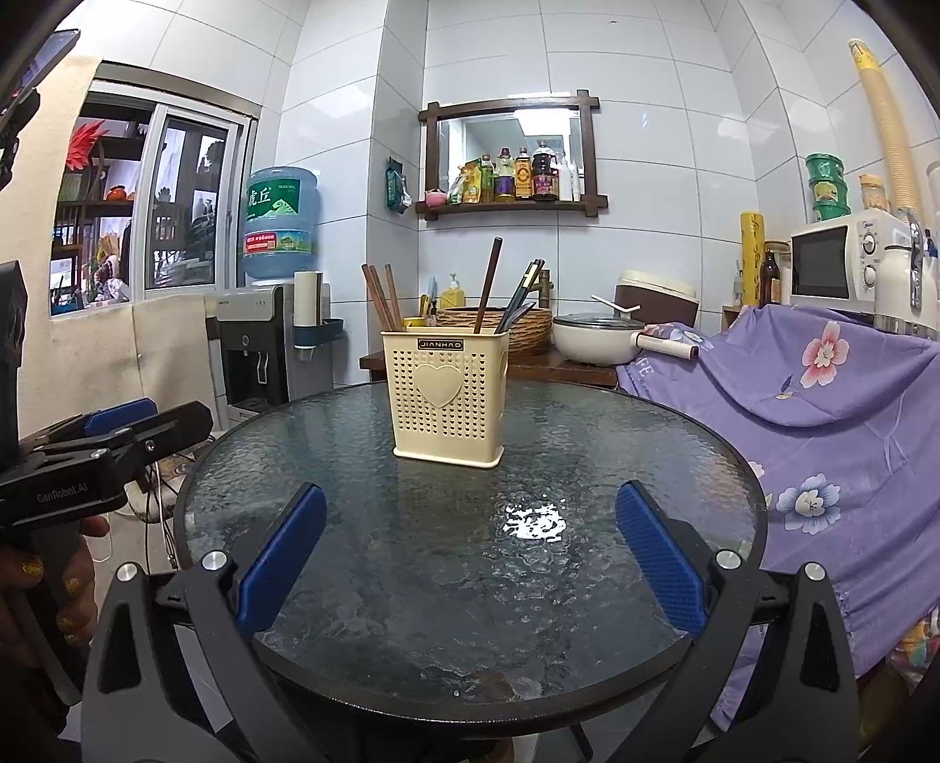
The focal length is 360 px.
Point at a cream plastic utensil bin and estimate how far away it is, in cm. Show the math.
Pixel: (445, 374)
Endpoints: (389, 394), (504, 398)
Size in pixels = √((504 − 389)² + (398 − 394)²) = 115 px
Physical size ≈ 13.6 cm
Depth = focal length × physical size / size in pixels = 360 × 13.6 / 115 = 42.6 cm
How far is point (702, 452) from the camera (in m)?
0.43
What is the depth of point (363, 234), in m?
1.12
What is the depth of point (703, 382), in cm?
76.6
